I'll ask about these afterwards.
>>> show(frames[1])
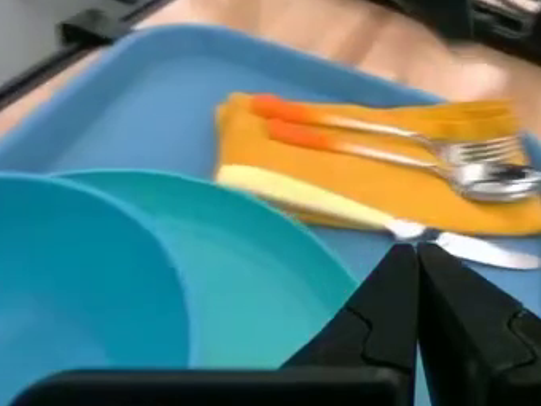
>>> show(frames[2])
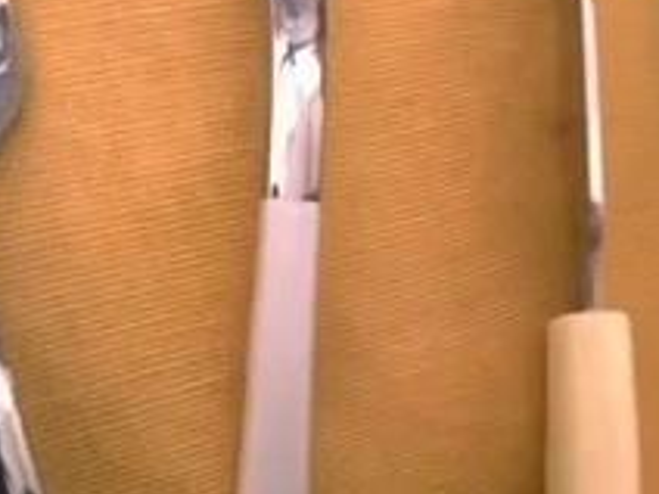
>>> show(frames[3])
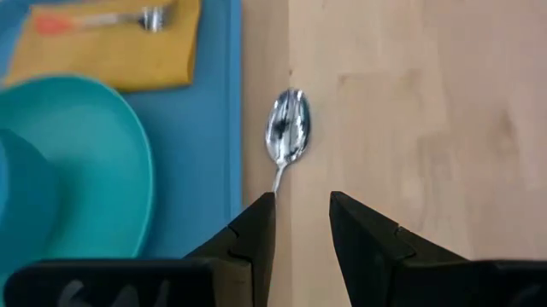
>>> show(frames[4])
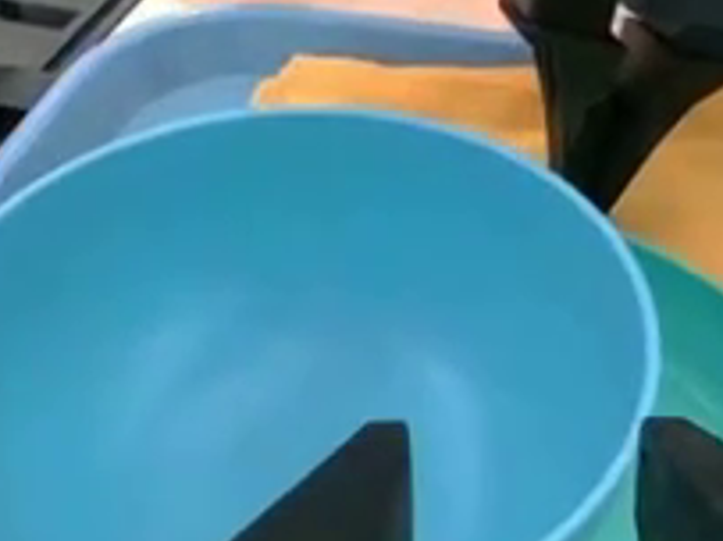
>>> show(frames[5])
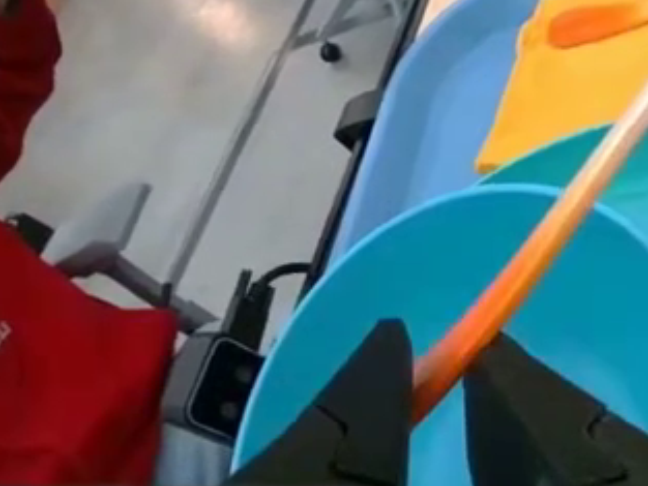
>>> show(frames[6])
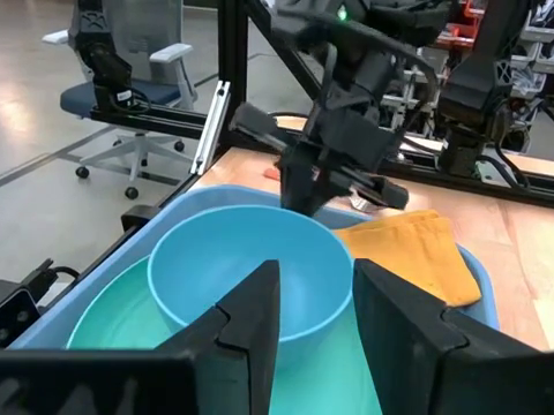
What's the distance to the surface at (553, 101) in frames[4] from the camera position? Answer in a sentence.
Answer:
That's 34.5 cm.
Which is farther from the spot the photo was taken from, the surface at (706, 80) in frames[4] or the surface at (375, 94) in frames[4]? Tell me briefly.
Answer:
Probably the surface at (375, 94) in frames[4].
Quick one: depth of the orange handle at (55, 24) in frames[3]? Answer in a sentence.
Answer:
I'd say 33.6 cm.
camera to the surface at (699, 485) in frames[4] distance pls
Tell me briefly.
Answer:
Roughly 8.8 cm.
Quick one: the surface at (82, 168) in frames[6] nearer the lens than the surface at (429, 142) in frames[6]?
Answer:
no
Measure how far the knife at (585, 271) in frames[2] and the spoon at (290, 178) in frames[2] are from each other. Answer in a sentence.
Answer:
It's about 3.1 cm.
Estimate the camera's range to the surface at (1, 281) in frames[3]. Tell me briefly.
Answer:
20.5 cm.
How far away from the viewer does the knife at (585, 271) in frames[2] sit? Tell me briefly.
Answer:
Depth: 10.0 cm.
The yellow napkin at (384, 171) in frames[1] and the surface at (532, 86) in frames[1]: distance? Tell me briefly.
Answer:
Somewhere around 24.7 cm.
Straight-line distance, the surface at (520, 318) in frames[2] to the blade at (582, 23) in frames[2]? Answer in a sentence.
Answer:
I'd say 3.3 cm.
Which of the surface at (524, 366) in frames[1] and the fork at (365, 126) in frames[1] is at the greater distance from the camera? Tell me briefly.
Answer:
The fork at (365, 126) in frames[1], by depth.
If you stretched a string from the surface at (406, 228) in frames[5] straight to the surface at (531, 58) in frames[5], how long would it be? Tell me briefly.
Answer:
approx 16.1 cm
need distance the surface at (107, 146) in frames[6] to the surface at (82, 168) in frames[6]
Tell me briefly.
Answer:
roughly 36.3 cm
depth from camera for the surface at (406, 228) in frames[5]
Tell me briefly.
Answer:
Close to 22.4 cm.
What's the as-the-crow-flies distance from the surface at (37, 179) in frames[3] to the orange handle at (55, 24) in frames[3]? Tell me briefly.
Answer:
approx 22.6 cm
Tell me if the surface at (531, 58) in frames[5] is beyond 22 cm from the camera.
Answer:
yes
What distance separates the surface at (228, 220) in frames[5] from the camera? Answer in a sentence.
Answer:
The surface at (228, 220) in frames[5] sits about 223.2 cm away.
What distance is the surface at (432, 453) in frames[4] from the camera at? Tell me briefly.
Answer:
26.6 cm from the camera.
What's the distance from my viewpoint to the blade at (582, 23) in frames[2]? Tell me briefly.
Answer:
10.8 cm or so.
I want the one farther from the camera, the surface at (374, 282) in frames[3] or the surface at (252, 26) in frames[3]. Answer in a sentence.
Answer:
It's the surface at (252, 26) in frames[3].
